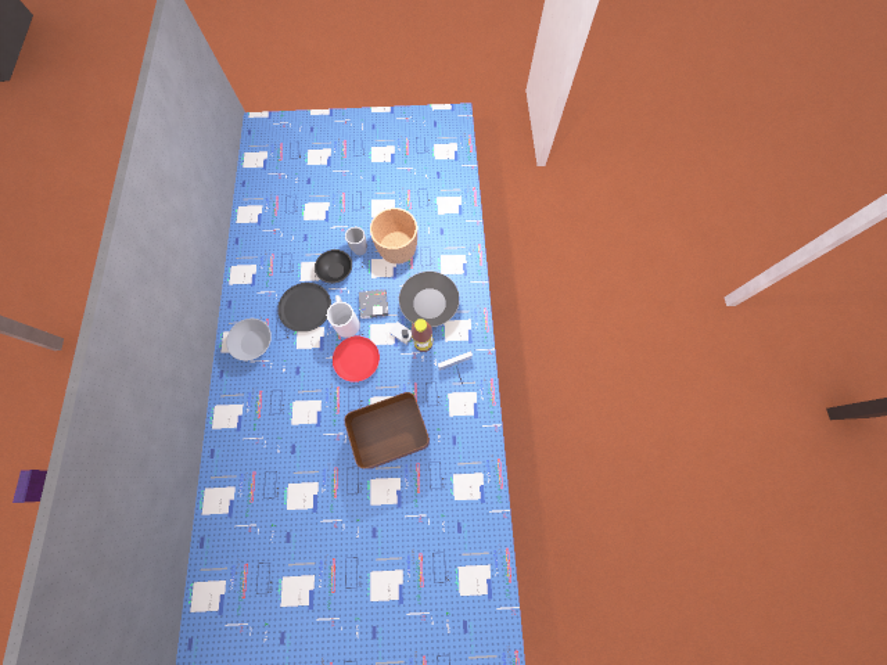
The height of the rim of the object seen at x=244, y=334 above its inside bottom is 3.4 cm.
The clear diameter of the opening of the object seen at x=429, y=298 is 17.4 cm.
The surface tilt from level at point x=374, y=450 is 0°.
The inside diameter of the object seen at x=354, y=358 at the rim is 13.1 cm.
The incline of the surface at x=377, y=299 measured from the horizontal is 0°.
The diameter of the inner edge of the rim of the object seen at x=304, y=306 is 14.9 cm.
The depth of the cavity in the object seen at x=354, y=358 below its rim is 1.4 cm.
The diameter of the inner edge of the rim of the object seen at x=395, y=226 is 12.7 cm.
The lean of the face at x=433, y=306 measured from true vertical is 90°.
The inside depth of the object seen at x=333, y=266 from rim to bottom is 2.9 cm.
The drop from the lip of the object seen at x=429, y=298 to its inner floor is 3.7 cm.
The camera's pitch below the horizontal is 71°.
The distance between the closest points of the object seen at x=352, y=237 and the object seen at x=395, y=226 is 2.0 cm.
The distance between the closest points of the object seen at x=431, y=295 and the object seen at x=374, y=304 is 4.4 cm.
